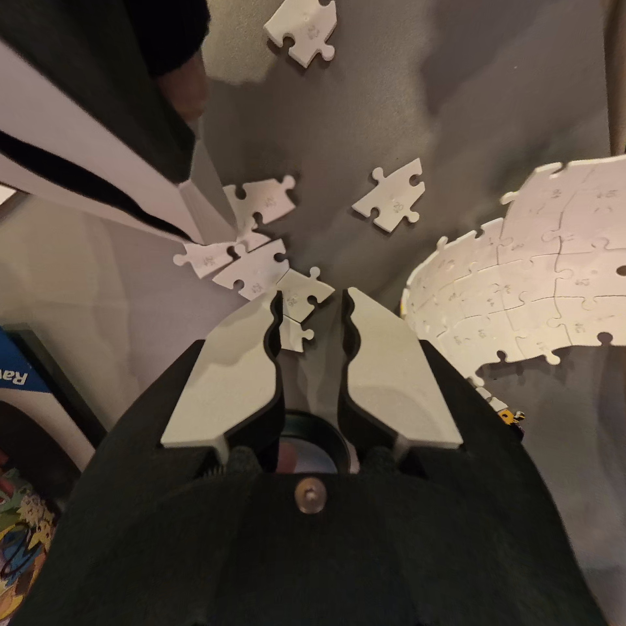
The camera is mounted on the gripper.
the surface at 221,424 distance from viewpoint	65 mm
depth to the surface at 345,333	103 mm
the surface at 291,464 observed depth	162 mm
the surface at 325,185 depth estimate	137 mm
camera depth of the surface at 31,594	41 mm
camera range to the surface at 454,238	150 mm
